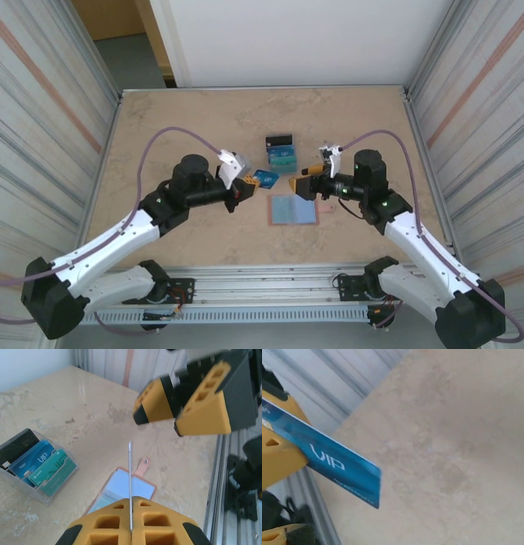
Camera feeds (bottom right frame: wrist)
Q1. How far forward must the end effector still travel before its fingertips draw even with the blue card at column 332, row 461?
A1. Approx. 0.05 m.

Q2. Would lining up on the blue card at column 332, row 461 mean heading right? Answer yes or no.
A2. No

